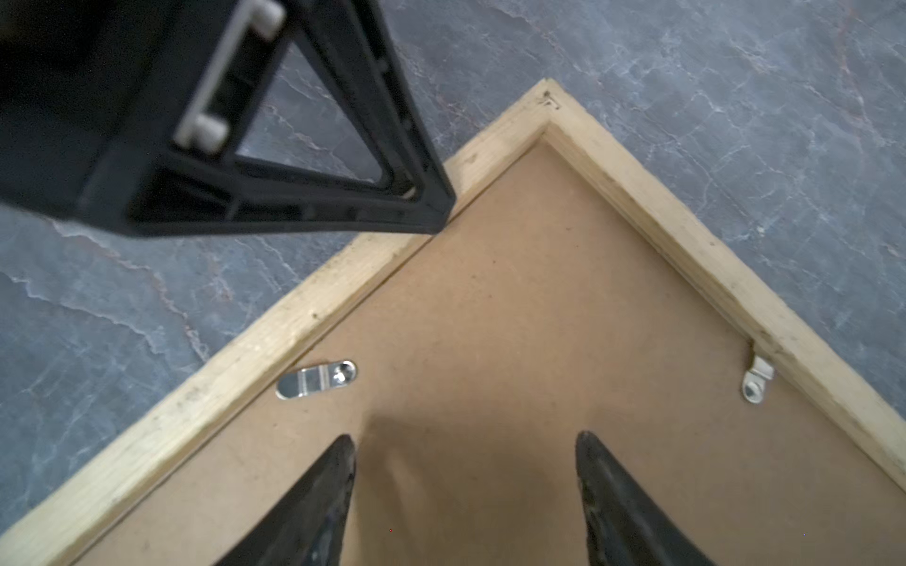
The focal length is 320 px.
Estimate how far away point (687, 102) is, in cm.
15.9
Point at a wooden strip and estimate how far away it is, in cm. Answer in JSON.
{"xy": [809, 364], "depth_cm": 11.2}
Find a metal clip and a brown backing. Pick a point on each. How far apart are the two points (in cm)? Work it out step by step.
Metal clip: at (335, 374), depth ~ 11.1 cm
Brown backing: at (536, 333), depth ~ 11.9 cm
Gap across the image ~ 7.3 cm
Depth gap = 11.9 - 11.1 = 0.8 cm
Distance = sqrt(gap across the image**2 + depth gap**2) = sqrt(7.3**2 + 0.8**2) = 7.3 cm
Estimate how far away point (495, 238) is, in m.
0.126
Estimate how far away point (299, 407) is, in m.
0.108
